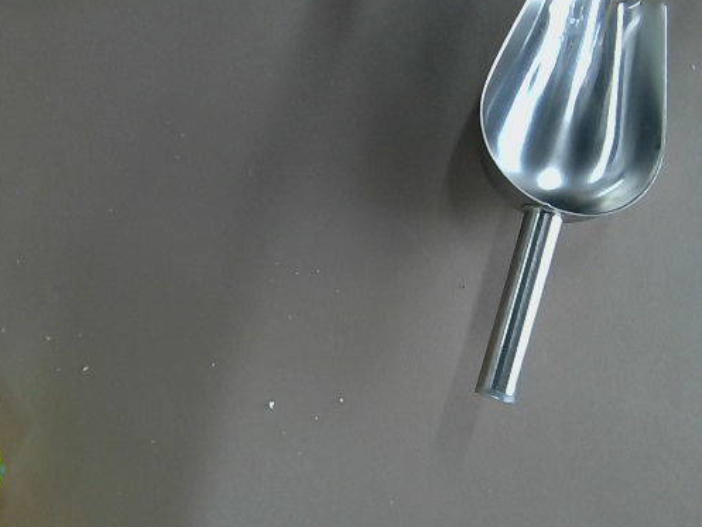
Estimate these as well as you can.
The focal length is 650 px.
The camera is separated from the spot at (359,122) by 353 mm.
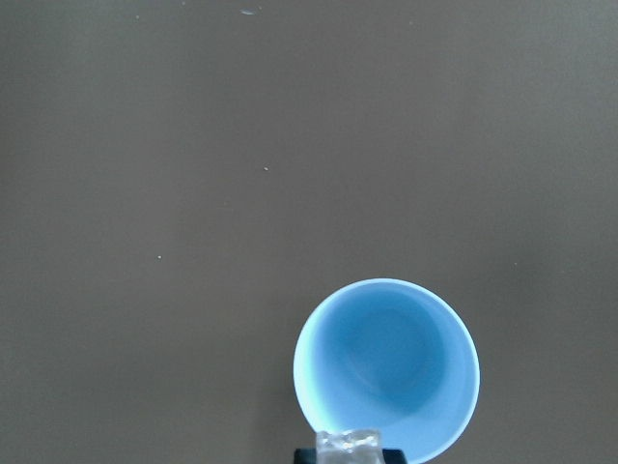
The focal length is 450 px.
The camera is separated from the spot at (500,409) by 249 mm.
